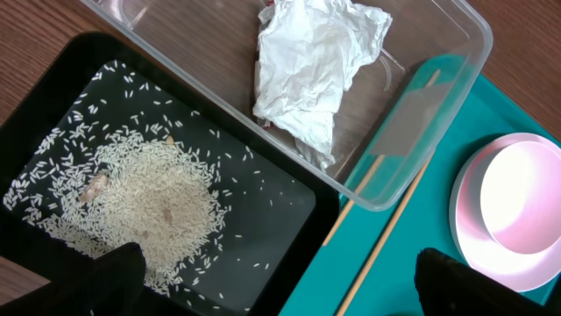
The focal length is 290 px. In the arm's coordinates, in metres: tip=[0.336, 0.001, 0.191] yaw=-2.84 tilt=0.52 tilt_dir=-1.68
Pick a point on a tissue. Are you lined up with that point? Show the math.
Tissue: at (322, 35)
Going straight down, the gripper lands at: (239, 195)
Gap right in the picture ≈ 0.070 m
Gap up in the picture ≈ 0.148 m
Picture right, in the arm's axes = (cos(yaw), sin(yaw)) = (cos(-2.84), sin(-2.84)) = (-0.955, -0.297)
Picture up, in the arm's axes = (-sin(yaw), cos(yaw)) = (0.297, -0.955)
Move = gap right × picture right + gap up × picture up = 0.070 × (-0.955, -0.297) + 0.148 × (0.297, -0.955) = (-0.023, -0.162) m
New position = tip + move = (0.336, 0.001) + (-0.023, -0.162) = (0.313, -0.161) m
Length of the move = √((-0.023)² + (-0.162)²) = 0.164 m
Lined up (within 0.02 m)? 0.164 ≥ 0.02, so no
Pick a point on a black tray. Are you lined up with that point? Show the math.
Black tray: at (41, 254)
Going straight down, the gripper lands at: (239, 195)
Gap right in the picture ≈ -0.167 m
Gap up in the picture ≈ -0.046 m
Picture right, in the arm's axes = (cos(yaw), sin(yaw)) = (cos(-2.84), sin(-2.84)) = (-0.955, -0.297)
Picture up, in the arm's axes = (-sin(yaw), cos(yaw)) = (0.297, -0.955)
Move = gap right × picture right + gap up × picture up = -0.167 × (-0.955, -0.297) + (-0.046) × (0.297, -0.955) = (0.146, 0.094) m
New position = tip + move = (0.336, 0.001) + (0.146, 0.094) = (0.482, 0.095) m
Length of the move = √(0.146² + 0.094²) = 0.174 m
Lined up (within 0.02 m)? 0.174 ≥ 0.02, so no
